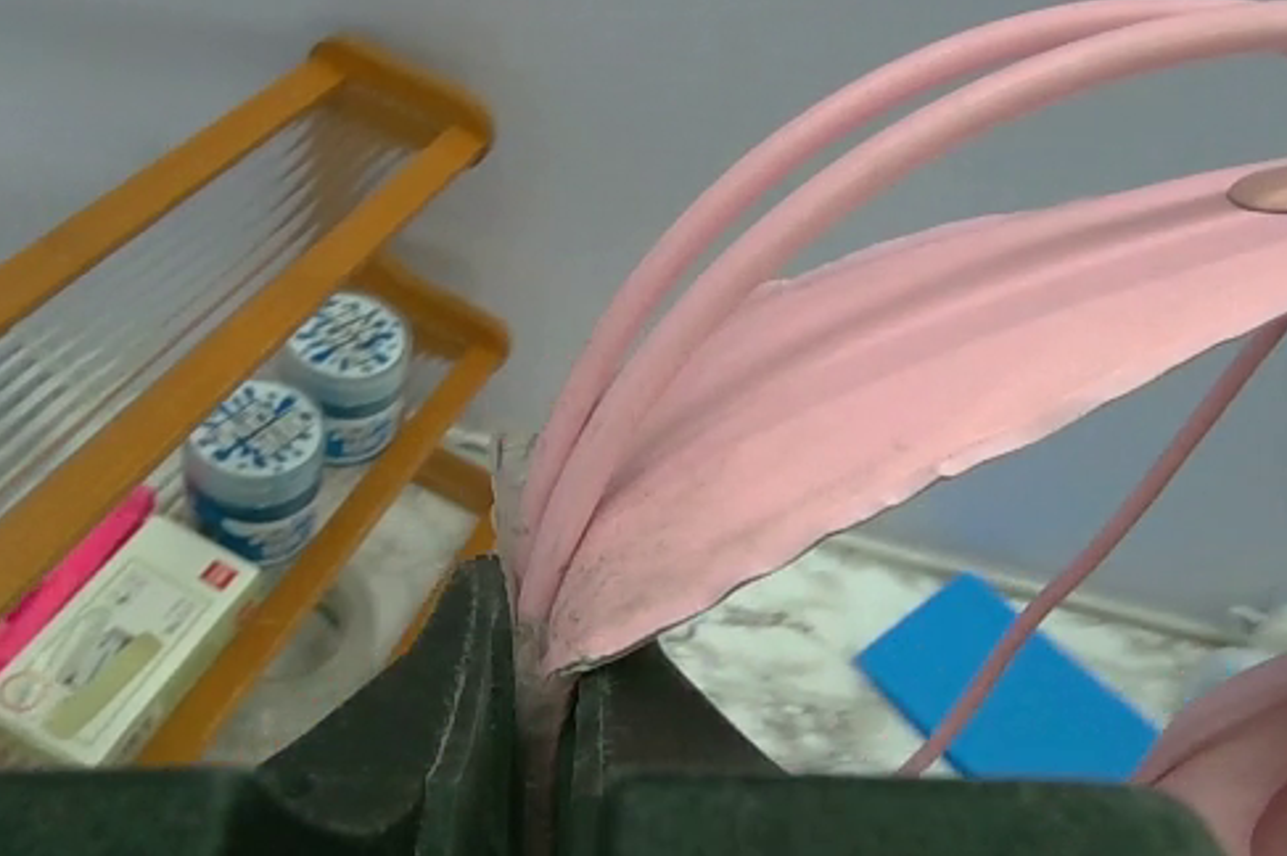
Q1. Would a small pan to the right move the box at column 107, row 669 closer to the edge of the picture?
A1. Yes.

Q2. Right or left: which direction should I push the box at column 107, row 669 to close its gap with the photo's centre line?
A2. Right.

